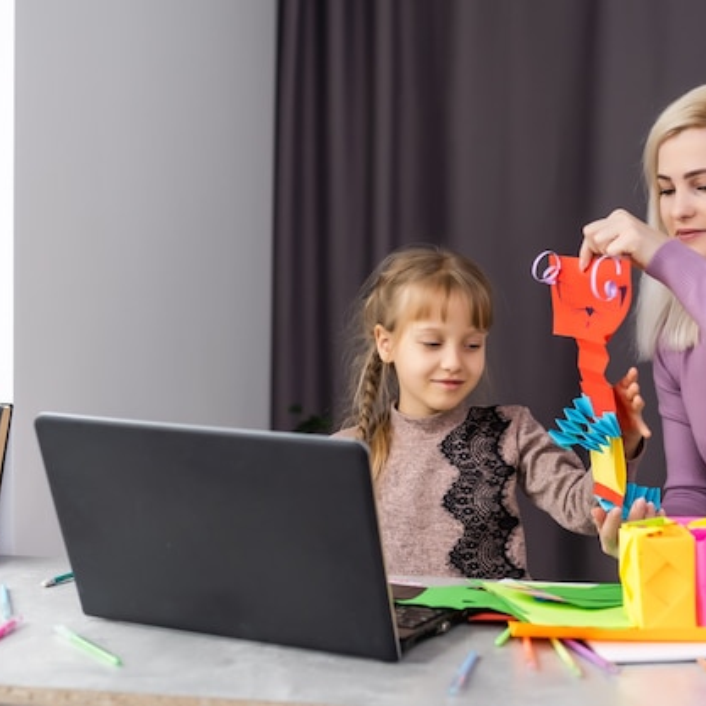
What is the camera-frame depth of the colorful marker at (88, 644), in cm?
112.2
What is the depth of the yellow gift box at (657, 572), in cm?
116.5
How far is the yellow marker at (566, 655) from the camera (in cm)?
108.6
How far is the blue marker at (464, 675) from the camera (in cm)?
104.2
